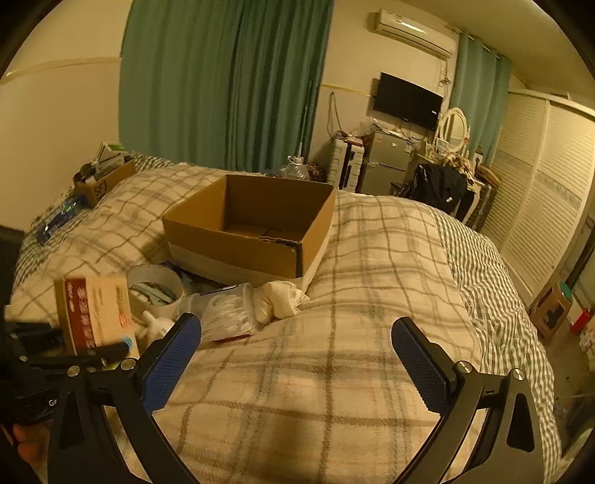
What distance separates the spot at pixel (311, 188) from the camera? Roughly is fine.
39 cm
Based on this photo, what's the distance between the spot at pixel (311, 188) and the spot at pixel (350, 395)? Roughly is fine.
33 cm
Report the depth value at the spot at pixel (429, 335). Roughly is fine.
20 cm
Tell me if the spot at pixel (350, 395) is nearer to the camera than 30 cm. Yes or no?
yes
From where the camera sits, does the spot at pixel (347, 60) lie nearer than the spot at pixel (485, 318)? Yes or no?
no
